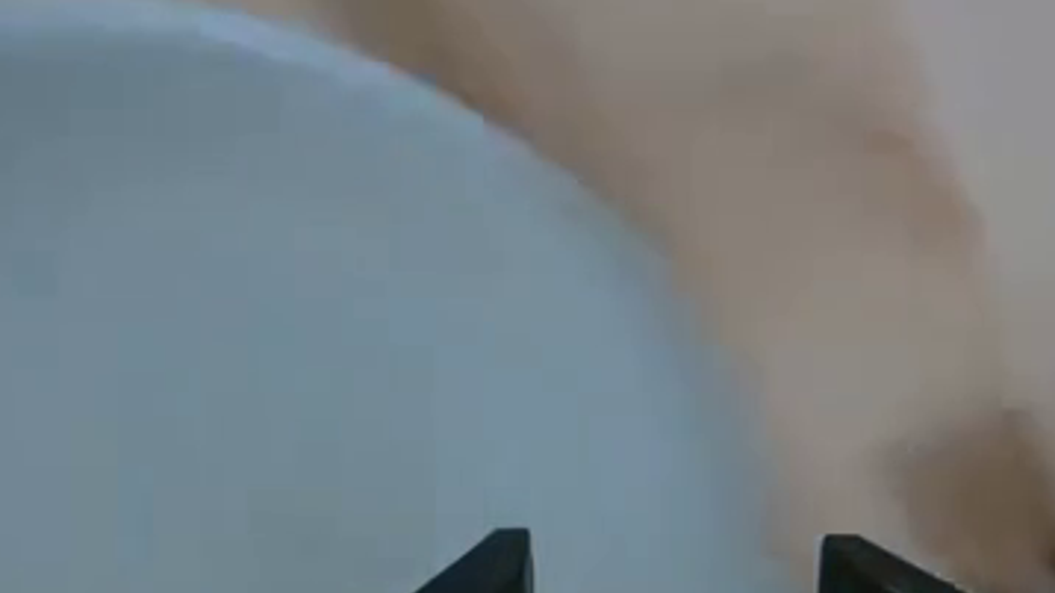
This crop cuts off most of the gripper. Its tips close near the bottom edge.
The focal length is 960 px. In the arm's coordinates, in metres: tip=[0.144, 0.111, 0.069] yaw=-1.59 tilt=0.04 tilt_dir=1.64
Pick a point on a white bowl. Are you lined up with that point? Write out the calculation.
White bowl: pixel (169, 405)
Going straight down, the gripper lands at: (666, 352)
Offset right in the picture ≈ -0.098 m
Offset up in the picture ≈ -0.010 m
Picture right, in the arm's axes = (cos(yaw), sin(yaw)) = (cos(-1.59), sin(-1.59)) = (-0.019, -1.000)
Picture up, in the arm's axes = (-sin(yaw), cos(yaw)) = (1.000, -0.019)
Move = offset right * picture right + offset up * picture up = -0.098 * (-0.019, -1.000) + (-0.010) * (1.000, -0.019) = (-0.008, 0.098) m
Target = tip + move = (0.144, 0.111) + (-0.008, 0.098) = (0.136, 0.209) m
Length of the move = sqrt((-0.008)^2 + 0.098^2) = 0.098 m
Lined up (within 0.02 m)? 0.098 >= 0.02, so no
